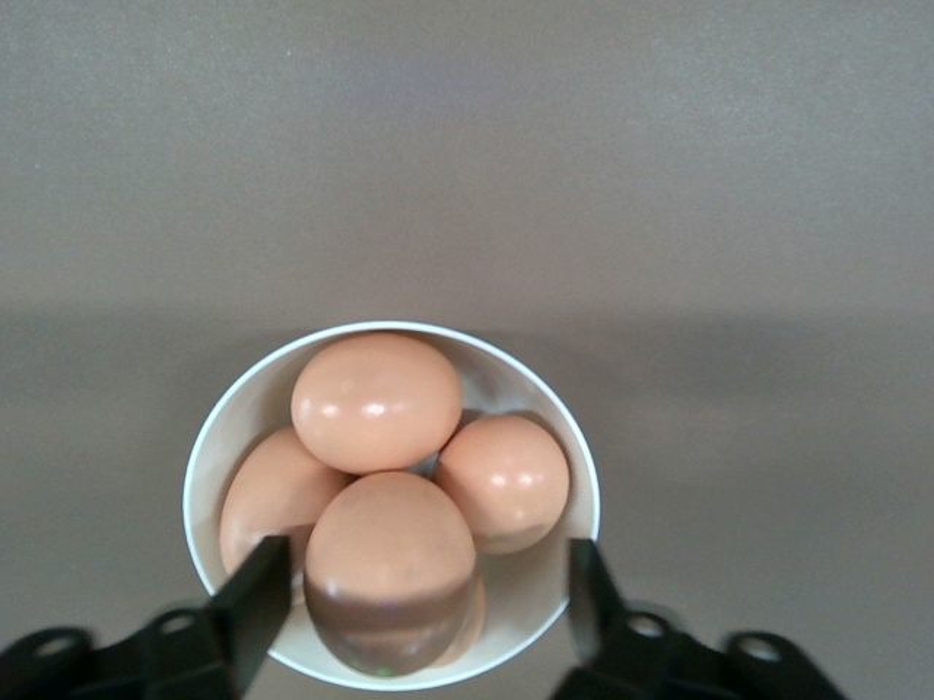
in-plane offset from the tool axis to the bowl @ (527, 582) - Right: 28 mm / down: 13 mm
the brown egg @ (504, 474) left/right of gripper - Right
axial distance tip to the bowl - 9 mm
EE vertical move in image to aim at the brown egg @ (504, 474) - Up
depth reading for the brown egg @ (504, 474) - 161 mm
